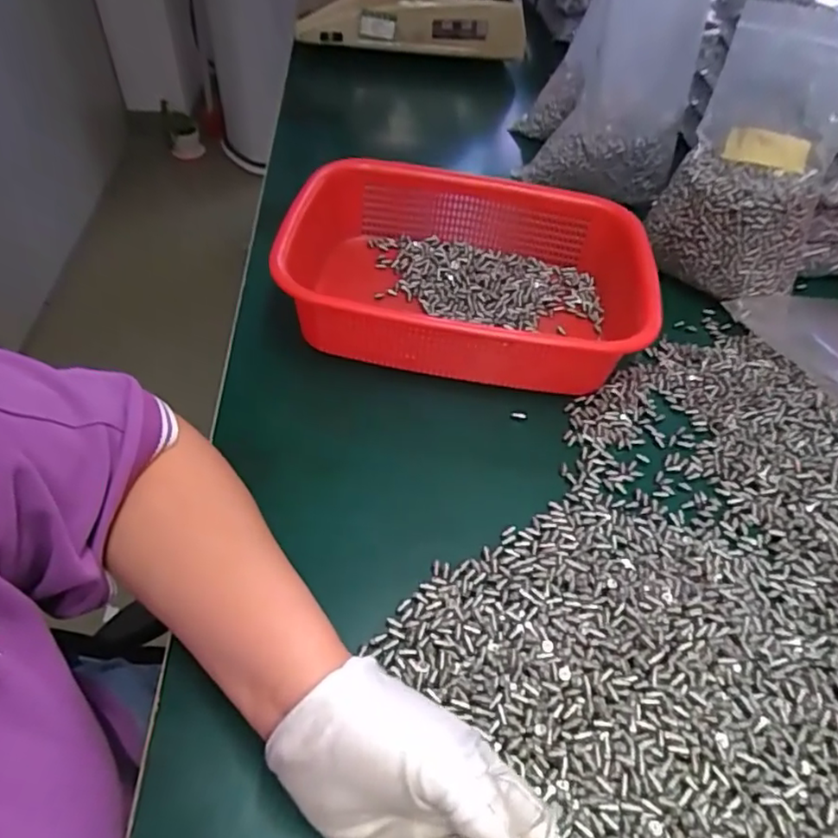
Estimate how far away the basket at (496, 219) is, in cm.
50.3
